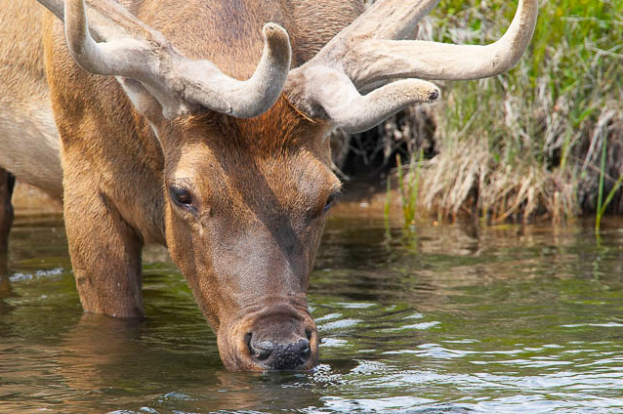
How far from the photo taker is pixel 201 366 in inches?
383

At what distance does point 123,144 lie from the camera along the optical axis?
1015cm

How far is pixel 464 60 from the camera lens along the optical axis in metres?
9.08

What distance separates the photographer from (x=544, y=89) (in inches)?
653

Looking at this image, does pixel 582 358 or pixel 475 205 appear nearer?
pixel 582 358

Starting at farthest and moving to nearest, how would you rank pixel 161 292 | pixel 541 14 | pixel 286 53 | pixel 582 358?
pixel 541 14
pixel 161 292
pixel 582 358
pixel 286 53

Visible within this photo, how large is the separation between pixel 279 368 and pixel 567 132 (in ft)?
25.6

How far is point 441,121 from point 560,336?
6405 millimetres

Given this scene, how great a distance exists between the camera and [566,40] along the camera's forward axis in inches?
655

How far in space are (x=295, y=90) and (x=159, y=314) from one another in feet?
9.76

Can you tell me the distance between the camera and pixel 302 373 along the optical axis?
9.01 meters

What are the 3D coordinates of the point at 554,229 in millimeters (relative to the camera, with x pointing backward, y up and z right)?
(-16170, -136, 1442)

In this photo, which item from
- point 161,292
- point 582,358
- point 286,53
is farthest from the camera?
point 161,292

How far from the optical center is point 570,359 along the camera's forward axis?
988 cm

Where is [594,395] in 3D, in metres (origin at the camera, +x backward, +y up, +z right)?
(-8.76, -0.61, 0.91)

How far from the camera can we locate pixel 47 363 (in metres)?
9.89

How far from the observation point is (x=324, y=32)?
10.4 meters

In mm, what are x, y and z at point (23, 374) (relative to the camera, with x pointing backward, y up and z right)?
(-9526, -589, -1010)

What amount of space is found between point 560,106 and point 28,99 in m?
5.35

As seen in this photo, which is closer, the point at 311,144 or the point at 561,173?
the point at 311,144

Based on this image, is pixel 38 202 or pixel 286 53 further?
pixel 38 202

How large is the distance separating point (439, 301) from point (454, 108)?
15.2 feet

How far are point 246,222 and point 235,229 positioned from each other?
6cm
